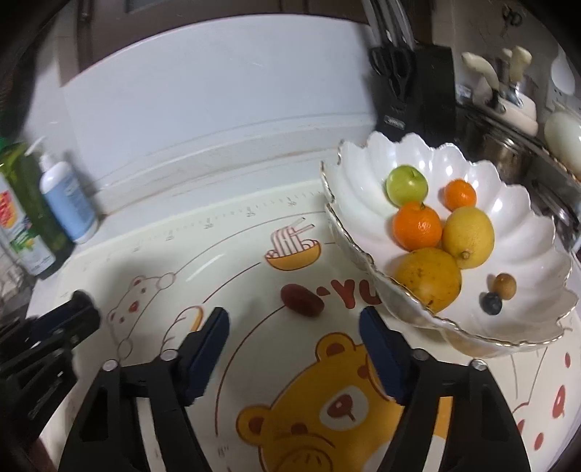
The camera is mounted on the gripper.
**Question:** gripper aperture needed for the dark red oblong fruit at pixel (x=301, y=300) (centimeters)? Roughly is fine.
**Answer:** 2 cm

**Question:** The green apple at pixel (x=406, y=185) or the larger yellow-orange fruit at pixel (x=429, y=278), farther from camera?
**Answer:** the green apple

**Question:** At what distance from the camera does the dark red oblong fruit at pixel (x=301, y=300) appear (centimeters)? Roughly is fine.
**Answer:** 16 cm

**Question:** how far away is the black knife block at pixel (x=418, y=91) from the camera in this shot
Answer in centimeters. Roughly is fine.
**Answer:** 23 cm

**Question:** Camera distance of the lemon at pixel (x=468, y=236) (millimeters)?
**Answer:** 140 mm

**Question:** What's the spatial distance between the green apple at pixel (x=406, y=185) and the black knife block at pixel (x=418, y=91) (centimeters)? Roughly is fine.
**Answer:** 18 cm

